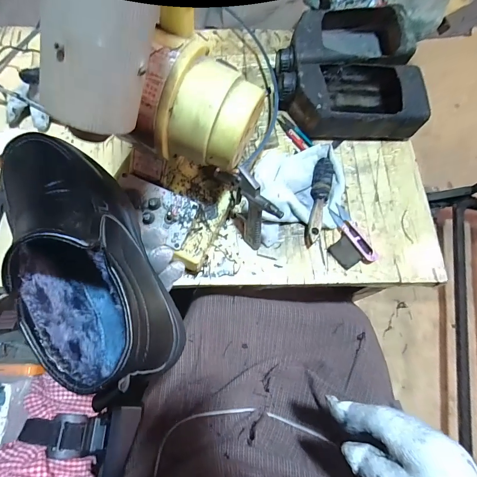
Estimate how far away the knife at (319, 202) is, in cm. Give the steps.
Opposite edges: (326, 157), (309, 247)
True span parallel to the image plane ≈ 14.3 cm
Span in pixels = sqrt((326 - 309)^2 + (247 - 157)^2) = 92 px
Focal length ≈ 310 px
Distance from the camera = focal length * true span / span in pixels = 310 * 14.3 / 92 = 48.2 cm
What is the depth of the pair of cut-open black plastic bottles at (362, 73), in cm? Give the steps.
Opposite edges: (275, 74), (422, 74)
True span parallel to the image plane ≈ 25.5 cm
Span in pixels = 422 - 275 = 147 px
Distance from the camera = focal length * true span / span in pixels = 310 * 25.5 / 147 = 53.8 cm
